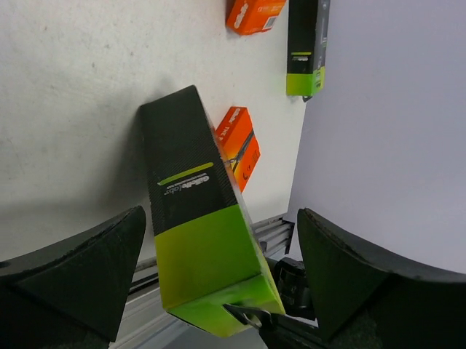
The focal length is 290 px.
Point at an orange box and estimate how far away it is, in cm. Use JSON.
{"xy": [235, 131], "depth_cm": 37.6}
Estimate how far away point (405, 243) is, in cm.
69.6
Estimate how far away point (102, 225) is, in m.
0.108
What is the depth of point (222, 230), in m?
0.159
